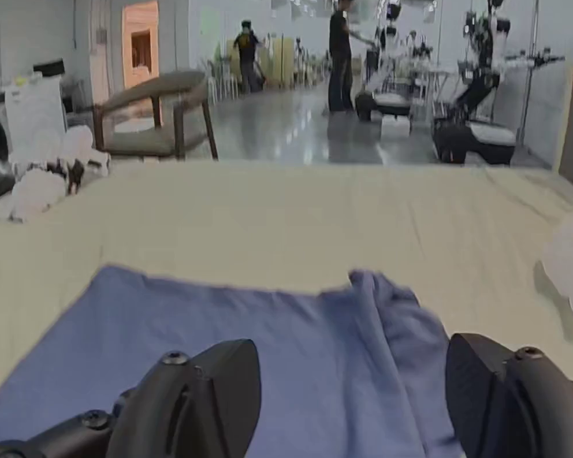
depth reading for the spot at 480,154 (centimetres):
220.7
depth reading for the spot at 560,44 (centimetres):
175.9
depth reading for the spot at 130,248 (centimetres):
62.4
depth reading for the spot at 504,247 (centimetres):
53.5
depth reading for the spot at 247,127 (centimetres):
416.8
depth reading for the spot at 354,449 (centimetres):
27.5
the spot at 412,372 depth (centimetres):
34.2
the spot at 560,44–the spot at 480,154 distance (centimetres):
129.6
